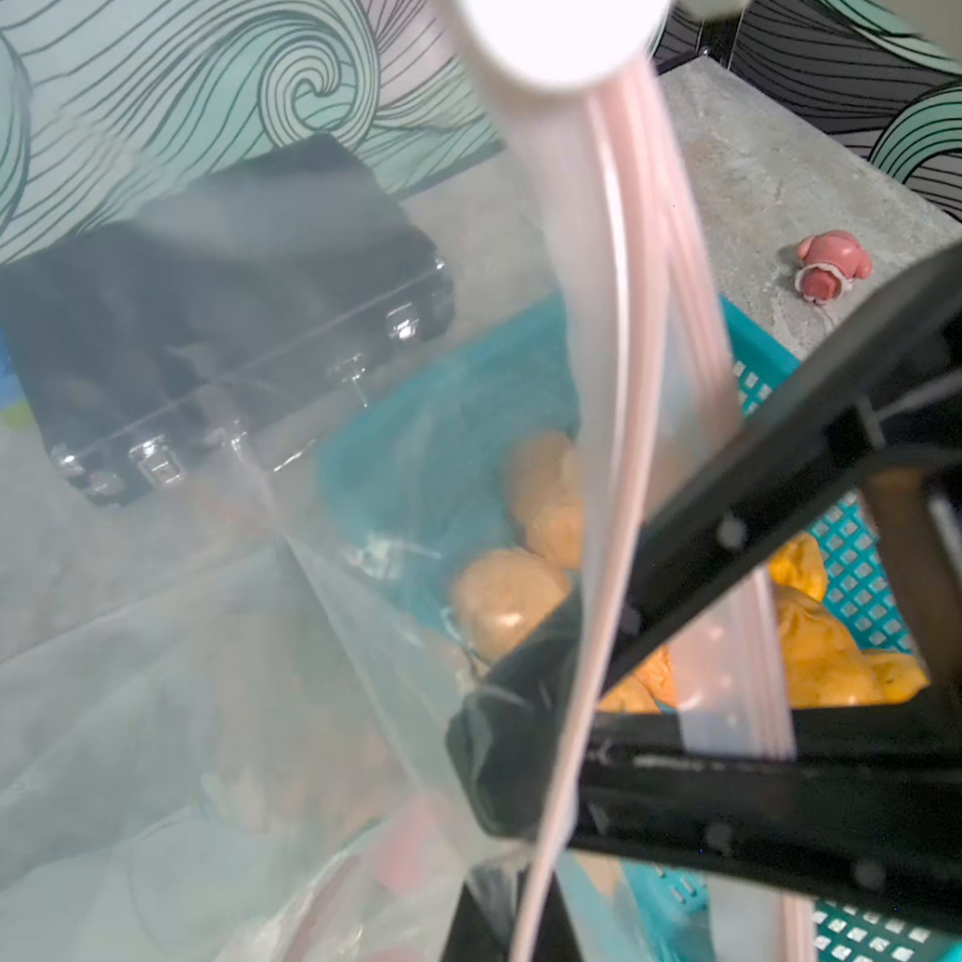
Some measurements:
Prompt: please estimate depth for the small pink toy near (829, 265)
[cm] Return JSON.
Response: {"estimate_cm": 52.1}

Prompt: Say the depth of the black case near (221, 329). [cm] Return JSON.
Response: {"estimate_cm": 45.3}

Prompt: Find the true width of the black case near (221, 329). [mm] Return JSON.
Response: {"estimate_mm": 296}

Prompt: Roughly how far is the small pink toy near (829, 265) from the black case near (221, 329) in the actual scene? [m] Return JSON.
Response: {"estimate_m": 0.487}

